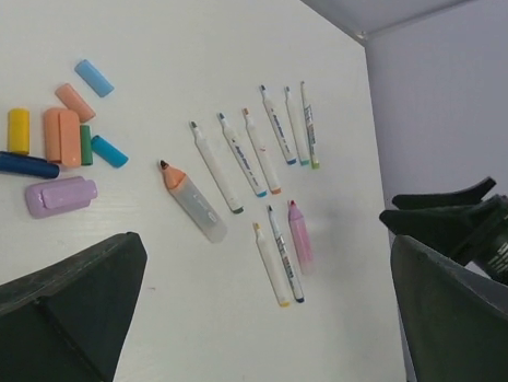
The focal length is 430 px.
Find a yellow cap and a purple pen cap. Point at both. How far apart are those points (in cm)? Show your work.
Yellow cap: pixel (18, 117), depth ≈ 28.7 cm
Purple pen cap: pixel (54, 197), depth ≈ 29.5 cm
Gap in the image plane ≈ 5.8 cm
Depth gap = 29.5 − 28.7 = 0.8 cm
Distance = √(gap in the image plane² + depth gap²) = √(5.8² + 0.8²) = 5.9 cm
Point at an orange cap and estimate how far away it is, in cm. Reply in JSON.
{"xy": [67, 92], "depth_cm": 31.9}
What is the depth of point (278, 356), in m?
0.506
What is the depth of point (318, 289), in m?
0.601
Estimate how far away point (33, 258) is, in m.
0.291
